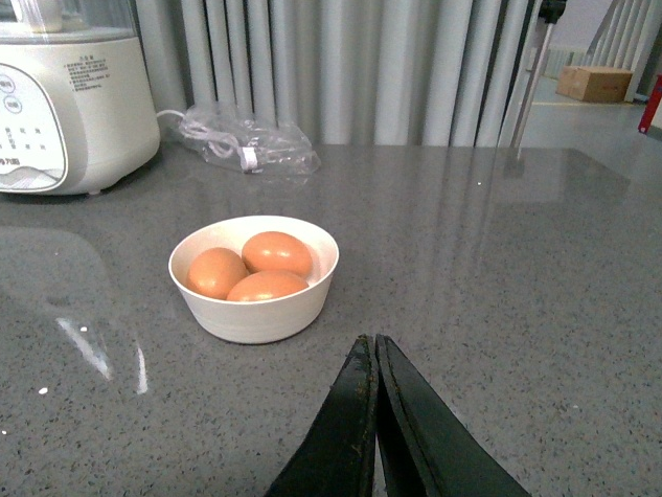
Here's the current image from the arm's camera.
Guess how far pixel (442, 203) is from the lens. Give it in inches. 19.9
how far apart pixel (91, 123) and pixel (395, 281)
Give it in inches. 14.5
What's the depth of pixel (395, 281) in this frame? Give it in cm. 35.5
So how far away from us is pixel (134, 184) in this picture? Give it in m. 0.542
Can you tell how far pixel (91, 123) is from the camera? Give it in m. 0.451
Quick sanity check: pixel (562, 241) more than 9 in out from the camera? yes
